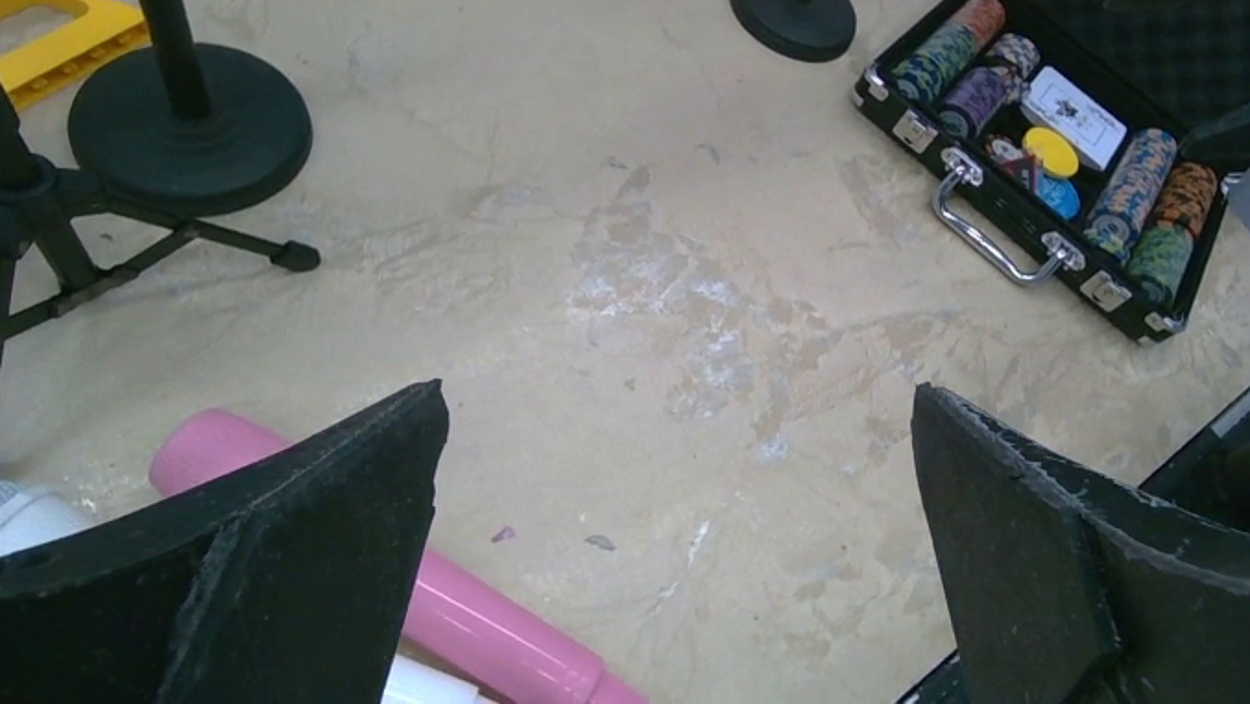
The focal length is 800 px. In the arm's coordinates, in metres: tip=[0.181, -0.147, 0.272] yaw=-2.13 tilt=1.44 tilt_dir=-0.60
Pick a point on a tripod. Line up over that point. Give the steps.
Tripod: pixel (26, 204)
Where the gripper would land: (519, 620)
Gap right in the picture ~ -0.205 m
Gap up in the picture ~ 0.119 m
Picture right, in the arm's axes = (cos(yaw), sin(yaw)) = (cos(-2.13), sin(-2.13)) = (-0.531, -0.848)
Picture up, in the arm's axes = (-sin(yaw), cos(yaw)) = (0.848, -0.531)
Move = gap right * picture right + gap up * picture up = -0.205 * (-0.531, -0.848) + 0.119 * (0.848, -0.531) = (0.210, 0.111) m
Goal = tip + move = (0.181, -0.147) + (0.210, 0.111) = (0.391, -0.036) m
Distance to move = sqrt(0.210**2 + 0.111**2) = 0.238 m
Lined up before moving (within 0.02 m)? 0.238 >= 0.02, so no
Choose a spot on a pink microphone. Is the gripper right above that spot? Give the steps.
Pink microphone: pixel (466, 621)
Where the gripper would land: (519, 620)
Gap right in the picture ~ -0.022 m
Gap up in the picture ~ -0.002 m
Picture right, in the arm's axes = (cos(yaw), sin(yaw)) = (cos(-2.13), sin(-2.13)) = (-0.531, -0.848)
Picture up, in the arm's axes = (-sin(yaw), cos(yaw)) = (0.848, -0.531)
Move = gap right * picture right + gap up * picture up = -0.022 * (-0.531, -0.848) + (-0.002) * (0.848, -0.531) = (0.010, 0.020) m
Goal = tip + move = (0.181, -0.147) + (0.010, 0.020) = (0.191, -0.127) m
Distance to move = sqrt(0.010**2 + 0.020**2) = 0.022 m
Lined up (within 0.02 m)? 0.022 >= 0.02, so no
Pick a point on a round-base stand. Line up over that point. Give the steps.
Round-base stand: pixel (200, 167)
Where the gripper would land: (519, 620)
Gap right in the picture ~ -0.189 m
Gap up in the picture ~ 0.205 m
Picture right, in the arm's axes = (cos(yaw), sin(yaw)) = (cos(-2.13), sin(-2.13)) = (-0.531, -0.848)
Picture up, in the arm's axes = (-sin(yaw), cos(yaw)) = (0.848, -0.531)
Move = gap right * picture right + gap up * picture up = -0.189 * (-0.531, -0.848) + 0.205 * (0.848, -0.531) = (0.274, 0.051) m
Goal = tip + move = (0.181, -0.147) + (0.274, 0.051) = (0.455, -0.096) m
Distance to move = sqrt(0.274**2 + 0.051**2) = 0.279 m
Lined up before moving (within 0.02 m)? 0.279 >= 0.02, so no
